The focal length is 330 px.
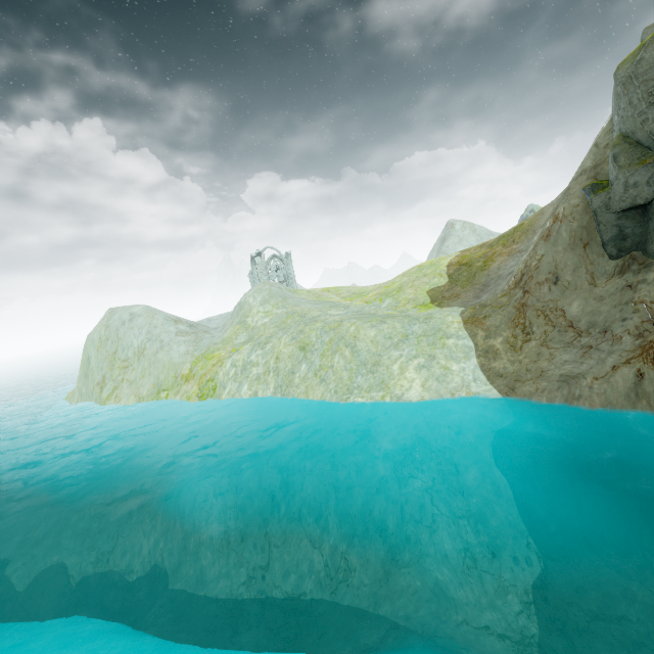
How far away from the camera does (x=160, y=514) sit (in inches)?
731

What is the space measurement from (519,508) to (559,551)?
59.8 inches

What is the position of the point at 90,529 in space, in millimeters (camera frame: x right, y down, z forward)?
(-14401, 12348, 19906)

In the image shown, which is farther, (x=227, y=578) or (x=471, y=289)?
(x=471, y=289)

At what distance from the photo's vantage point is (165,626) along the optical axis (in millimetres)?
13383

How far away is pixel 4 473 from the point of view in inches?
1090

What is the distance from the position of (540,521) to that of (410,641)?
233 inches

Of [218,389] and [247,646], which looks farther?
[218,389]

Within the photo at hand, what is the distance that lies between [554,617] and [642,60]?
64.5 feet

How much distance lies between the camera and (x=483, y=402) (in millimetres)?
14727

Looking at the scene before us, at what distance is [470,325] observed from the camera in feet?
59.5

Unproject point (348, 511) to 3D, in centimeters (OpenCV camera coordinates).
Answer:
(94, 787, 1396)

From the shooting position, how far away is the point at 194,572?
51.1 ft

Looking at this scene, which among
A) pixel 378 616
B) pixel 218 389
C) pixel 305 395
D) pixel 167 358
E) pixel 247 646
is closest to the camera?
pixel 378 616

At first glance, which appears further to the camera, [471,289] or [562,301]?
[471,289]

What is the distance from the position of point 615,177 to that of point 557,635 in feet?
55.3

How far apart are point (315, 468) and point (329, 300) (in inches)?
772

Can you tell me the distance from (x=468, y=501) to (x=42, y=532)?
1017 inches

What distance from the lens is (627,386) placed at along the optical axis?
11.5 metres

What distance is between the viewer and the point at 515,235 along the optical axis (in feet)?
87.1

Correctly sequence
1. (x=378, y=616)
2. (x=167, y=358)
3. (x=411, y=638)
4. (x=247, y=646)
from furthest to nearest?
1. (x=167, y=358)
2. (x=247, y=646)
3. (x=378, y=616)
4. (x=411, y=638)

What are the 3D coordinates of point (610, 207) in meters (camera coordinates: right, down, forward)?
(12.52, -5.26, 14.44)

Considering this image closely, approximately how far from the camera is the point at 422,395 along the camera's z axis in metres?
16.1
